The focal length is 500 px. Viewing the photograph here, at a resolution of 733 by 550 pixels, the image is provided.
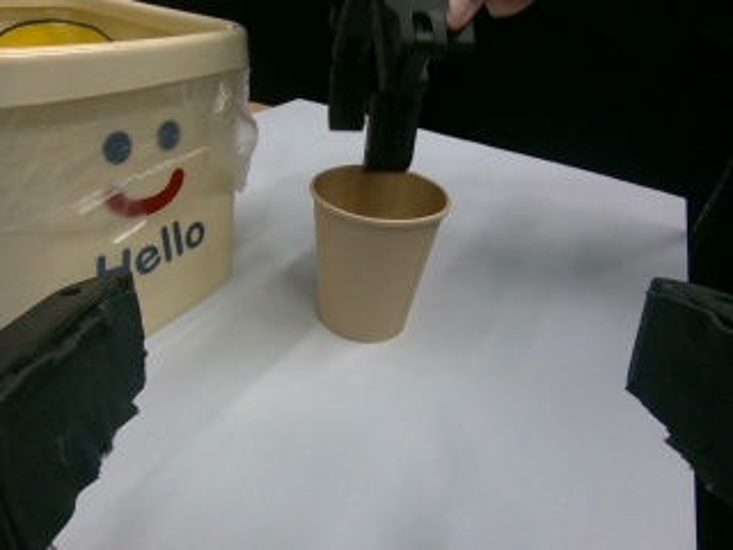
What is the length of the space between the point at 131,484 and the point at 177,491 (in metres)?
0.019

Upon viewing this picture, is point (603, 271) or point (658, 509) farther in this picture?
point (603, 271)

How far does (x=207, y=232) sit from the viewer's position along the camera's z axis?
0.909 feet

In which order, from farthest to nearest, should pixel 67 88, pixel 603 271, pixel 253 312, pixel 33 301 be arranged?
pixel 603 271, pixel 253 312, pixel 33 301, pixel 67 88

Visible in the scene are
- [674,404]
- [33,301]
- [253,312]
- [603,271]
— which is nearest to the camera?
[674,404]

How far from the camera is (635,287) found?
0.377 metres

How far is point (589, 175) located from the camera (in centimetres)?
58.0

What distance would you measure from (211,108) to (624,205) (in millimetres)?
433

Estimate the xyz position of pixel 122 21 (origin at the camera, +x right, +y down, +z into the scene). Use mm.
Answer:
(-147, -153, 290)

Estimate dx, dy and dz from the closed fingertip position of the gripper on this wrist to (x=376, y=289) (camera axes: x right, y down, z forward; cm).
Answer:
(0.2, 0.0, 14.7)

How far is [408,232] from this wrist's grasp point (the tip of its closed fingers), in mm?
131

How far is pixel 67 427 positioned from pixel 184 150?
0.194 meters

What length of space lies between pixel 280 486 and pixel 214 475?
0.091 feet

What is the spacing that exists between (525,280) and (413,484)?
200 mm

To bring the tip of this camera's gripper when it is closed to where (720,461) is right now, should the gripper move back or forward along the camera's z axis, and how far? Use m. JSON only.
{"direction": "back", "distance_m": 0.039}

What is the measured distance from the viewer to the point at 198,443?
21.2cm

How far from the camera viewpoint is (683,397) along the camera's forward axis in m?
0.081

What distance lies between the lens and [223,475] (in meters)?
0.201

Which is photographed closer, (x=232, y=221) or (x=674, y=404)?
(x=674, y=404)

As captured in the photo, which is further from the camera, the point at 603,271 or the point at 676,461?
the point at 603,271

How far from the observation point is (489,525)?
0.199 metres

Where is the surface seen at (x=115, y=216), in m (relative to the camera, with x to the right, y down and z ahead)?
(-0.111, -0.026, 0.213)

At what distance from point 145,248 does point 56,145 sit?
68 millimetres

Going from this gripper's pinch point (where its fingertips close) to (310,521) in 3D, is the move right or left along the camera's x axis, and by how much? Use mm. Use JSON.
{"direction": "left", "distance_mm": 25}

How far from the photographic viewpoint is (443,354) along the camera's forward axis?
0.284 meters

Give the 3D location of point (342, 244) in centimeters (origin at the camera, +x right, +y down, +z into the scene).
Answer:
(-1.2, -1.5, 24.8)

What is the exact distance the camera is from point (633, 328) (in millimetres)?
331
